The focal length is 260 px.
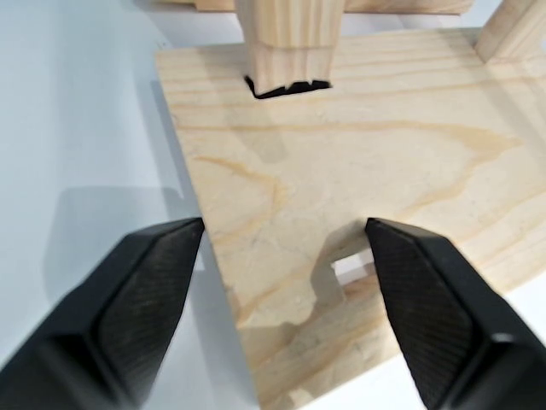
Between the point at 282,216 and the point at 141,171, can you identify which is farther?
the point at 141,171

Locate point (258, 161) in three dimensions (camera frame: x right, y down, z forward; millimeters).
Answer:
(-8, -24, 111)

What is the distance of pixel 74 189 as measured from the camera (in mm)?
125

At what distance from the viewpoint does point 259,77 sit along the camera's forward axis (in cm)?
12.6

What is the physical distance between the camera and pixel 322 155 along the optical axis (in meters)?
0.117

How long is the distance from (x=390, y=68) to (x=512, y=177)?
8.8 centimetres

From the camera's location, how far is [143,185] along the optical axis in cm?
12.8

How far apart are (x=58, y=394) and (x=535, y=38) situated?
0.276 meters

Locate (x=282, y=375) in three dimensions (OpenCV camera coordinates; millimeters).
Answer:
(2, 50, 82)

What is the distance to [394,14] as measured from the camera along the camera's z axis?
227mm

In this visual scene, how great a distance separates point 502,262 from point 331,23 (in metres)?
0.124

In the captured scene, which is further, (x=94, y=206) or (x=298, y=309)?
(x=94, y=206)

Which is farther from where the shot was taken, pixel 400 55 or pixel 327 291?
pixel 400 55

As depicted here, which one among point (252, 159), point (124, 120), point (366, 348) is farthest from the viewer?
point (124, 120)

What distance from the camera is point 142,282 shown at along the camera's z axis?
2.46 inches

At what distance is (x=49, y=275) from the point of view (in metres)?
0.108

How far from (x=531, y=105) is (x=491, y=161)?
2.78 inches

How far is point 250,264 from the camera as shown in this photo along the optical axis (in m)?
0.093

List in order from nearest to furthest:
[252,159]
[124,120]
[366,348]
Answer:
1. [366,348]
2. [252,159]
3. [124,120]

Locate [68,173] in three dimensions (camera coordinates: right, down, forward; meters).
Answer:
(-0.103, -0.022, 0.128)

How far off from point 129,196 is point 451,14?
32.6 centimetres

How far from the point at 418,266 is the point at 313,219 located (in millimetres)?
44

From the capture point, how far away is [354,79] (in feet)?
0.473
